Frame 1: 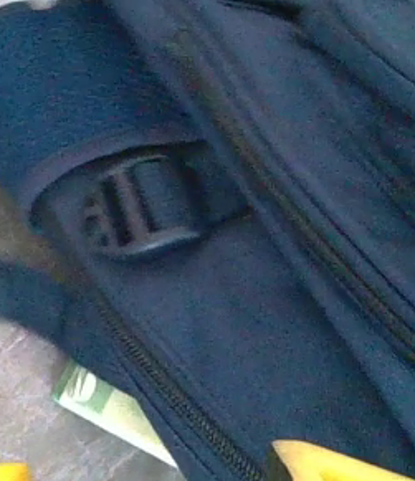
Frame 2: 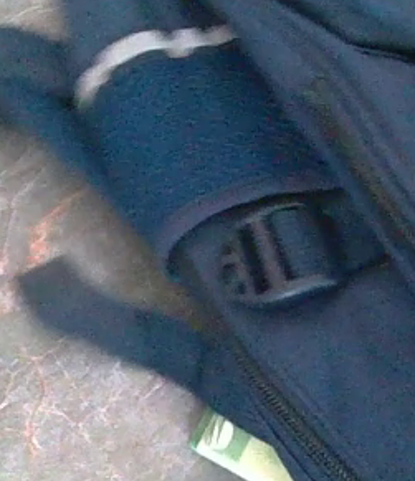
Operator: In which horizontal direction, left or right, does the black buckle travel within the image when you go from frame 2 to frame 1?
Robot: Left.
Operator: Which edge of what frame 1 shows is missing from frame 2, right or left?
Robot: Right.
